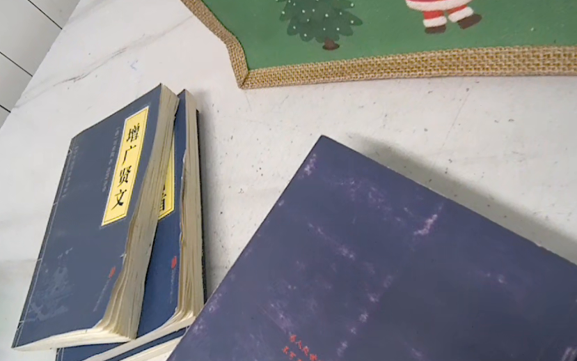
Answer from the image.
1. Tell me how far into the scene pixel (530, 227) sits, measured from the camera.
About 21.9 centimeters
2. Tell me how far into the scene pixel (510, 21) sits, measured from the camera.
About 24.0 centimeters
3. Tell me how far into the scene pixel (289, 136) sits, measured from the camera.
About 32.7 centimeters
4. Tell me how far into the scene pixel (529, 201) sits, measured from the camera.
About 22.5 centimeters
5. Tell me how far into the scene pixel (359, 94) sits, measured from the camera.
About 31.1 centimeters
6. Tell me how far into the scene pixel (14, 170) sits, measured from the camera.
About 54.9 centimeters
